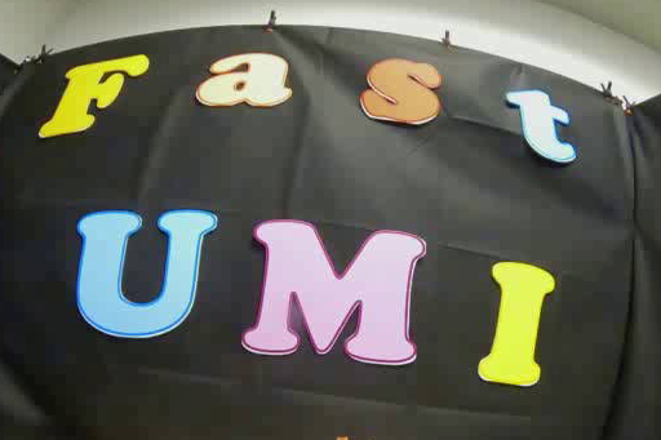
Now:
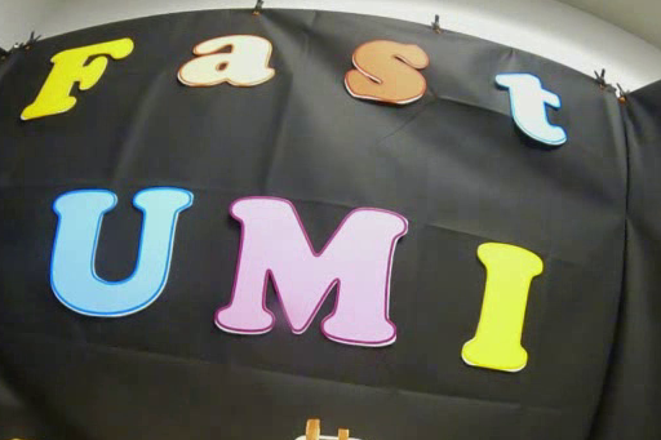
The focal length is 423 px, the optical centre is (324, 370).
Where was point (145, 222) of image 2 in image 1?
[170, 245]
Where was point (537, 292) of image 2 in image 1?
[549, 309]
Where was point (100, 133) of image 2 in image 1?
[120, 153]
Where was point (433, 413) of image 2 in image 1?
[451, 427]
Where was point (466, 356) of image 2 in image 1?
[483, 372]
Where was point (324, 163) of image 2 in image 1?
[344, 184]
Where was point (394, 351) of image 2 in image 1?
[414, 369]
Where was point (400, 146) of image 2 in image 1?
[416, 167]
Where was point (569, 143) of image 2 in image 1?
[579, 160]
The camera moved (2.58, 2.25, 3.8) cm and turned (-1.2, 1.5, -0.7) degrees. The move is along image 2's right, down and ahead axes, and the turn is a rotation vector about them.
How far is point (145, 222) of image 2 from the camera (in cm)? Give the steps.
Match in image 1: (170, 245)
Lens distortion: too large to triangulate
Depth by eye: about 76.4 cm
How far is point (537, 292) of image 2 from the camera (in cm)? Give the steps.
Match in image 1: (549, 309)
Lens distortion: too large to triangulate
Depth by eye: about 82.4 cm
